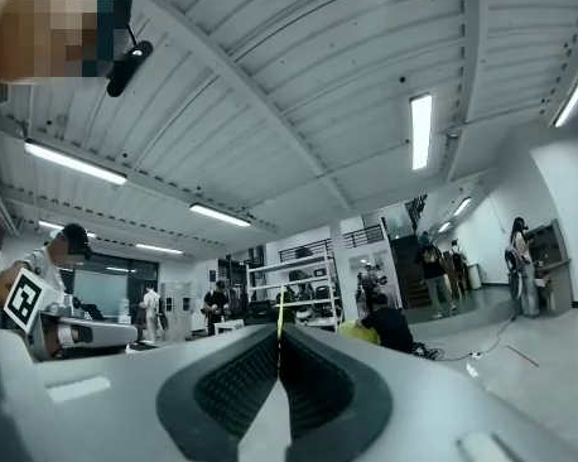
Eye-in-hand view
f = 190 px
* **distance camera to pixel x=179, y=165:** 2.31 meters.
* **depth at pixel x=386, y=197:** 3.70 meters.
* **pixel x=148, y=94-pixel x=266, y=198 closer to camera:** Pixel x=148, y=94.
* **shallower of pixel x=335, y=316 and pixel x=239, y=211:** Pixel x=335, y=316.
